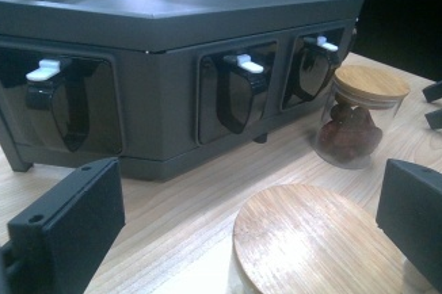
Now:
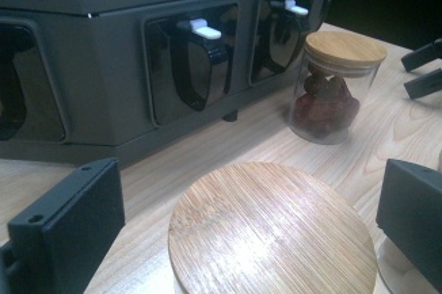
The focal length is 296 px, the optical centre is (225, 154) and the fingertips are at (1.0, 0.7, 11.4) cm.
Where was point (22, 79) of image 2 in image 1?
[91, 100]
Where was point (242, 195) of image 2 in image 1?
[289, 210]
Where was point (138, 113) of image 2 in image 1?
[185, 133]
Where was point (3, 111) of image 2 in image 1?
[69, 126]
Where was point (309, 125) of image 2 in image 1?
[334, 150]
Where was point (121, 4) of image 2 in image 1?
[185, 43]
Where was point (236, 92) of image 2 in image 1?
[267, 117]
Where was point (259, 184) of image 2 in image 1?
[302, 202]
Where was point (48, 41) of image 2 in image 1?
[121, 72]
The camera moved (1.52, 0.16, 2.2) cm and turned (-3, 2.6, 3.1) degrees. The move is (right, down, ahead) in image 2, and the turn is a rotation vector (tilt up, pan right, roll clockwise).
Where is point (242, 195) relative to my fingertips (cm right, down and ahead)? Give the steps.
Same point in image 1: (289, 210)
Lens distortion: small
Without the rotation = (289, 210) rotated by (3, -2.6, -3.1) degrees = (277, 191)
Disparity in x = 277 − 242 = 35 px
Pixels from centre = 277 − 225 = 52 px
Depth = (focal length × move right − pixels from centre × move ahead) ÷ disparity = (296 × 1.52 − 52 × 2.2) ÷ 35 = (449.92 − 114.4) ÷ 35 = 335.52 ÷ 35 = 9.6 cm
Right of the camera = (x − centre x) × depth ÷ focal length = (242 − 225) × 9.6 ÷ 296 = 0.6 cm
Down from the camera = (y − centre y) × depth ÷ focal length = (195 − 154) × 9.6 ÷ 296 = 1.3 cm
From the fingertips = (right, down, depth) − fingertips = (0.6, 1.3, 9.6) − (1.0, 0.7, 11.4) = (-0.4, 0.6, -1.8) cm
Between the fingers? yes
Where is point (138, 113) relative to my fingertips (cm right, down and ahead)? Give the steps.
Same point in image 1: (185, 133)
Lens distortion: small
Without the rotation = (185, 133) rotated by (3, -2.6, -3.1) degrees = (169, 120)
Disparity in x = 169 − 138 = 31 px
Pixels from centre = 169 − 225 = -56 px
Depth = (focal length × move right − pixels from centre × move ahead) ÷ disparity = (296 × 1.52 − (-56) × 2.2) ÷ 31 = (449.92 − (-123.2)) ÷ 31 = 573.12 ÷ 31 = 18.5 cm
Right of the camera = (x − centre x) × depth ÷ focal length = (138 − 225) × 18.5 ÷ 296 = -5.4 cm
Down from the camera = (y − centre y) × depth ÷ focal length = (113 − 154) × 18.5 ÷ 296 = -2.6 cm
From the fingertips = (right, down, depth) − fingertips = (-5.4, -2.6, 18.5) − (1.0, 0.7, 11.4) = (-6.4, -3.3, 7.1) cm
Between the fingers? no
